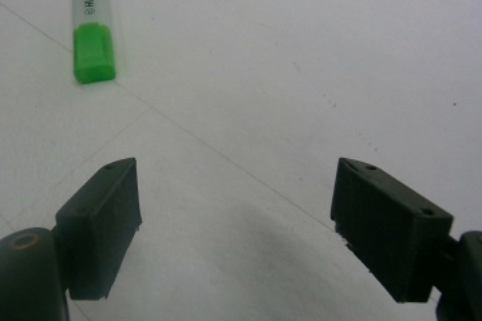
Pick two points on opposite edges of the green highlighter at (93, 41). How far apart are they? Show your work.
Actual span ≈ 2.3 cm
Opposite edges: (73, 42), (112, 41)
Span in pixels = √((112 − 73)² + (42 − 41)²) = 39 px
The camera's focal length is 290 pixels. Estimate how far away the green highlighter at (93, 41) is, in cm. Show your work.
Depth = focal length × actual span ÷ span in pixels = 290 × 2.3 ÷ 39 = 17.1 cm
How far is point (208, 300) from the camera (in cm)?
11.9
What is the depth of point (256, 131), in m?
0.164
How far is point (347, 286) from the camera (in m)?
0.123
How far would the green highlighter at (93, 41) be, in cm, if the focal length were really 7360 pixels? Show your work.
Depth = focal length × actual span ÷ span in pixels = 7360 × 2.3 ÷ 39 = 434.1 cm
